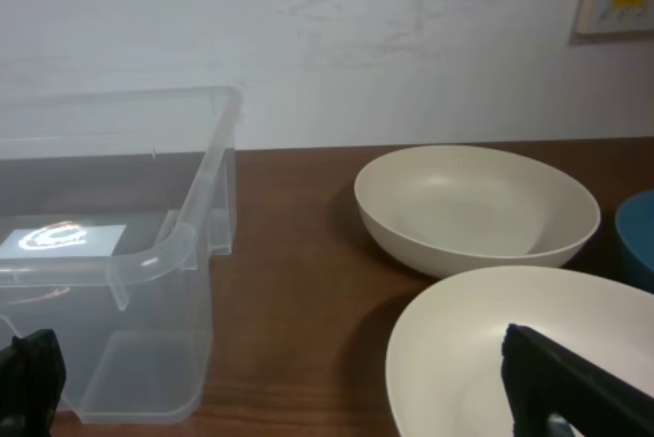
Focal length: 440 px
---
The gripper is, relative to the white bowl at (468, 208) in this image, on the left.
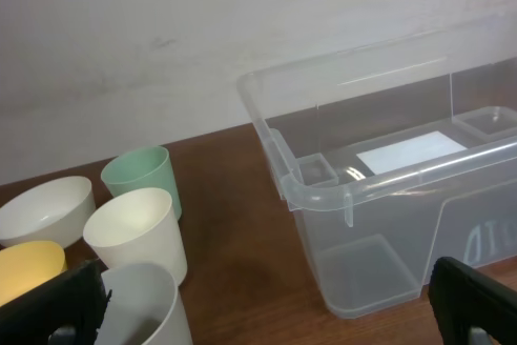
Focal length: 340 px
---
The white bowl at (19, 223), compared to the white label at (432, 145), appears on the left side in the image.
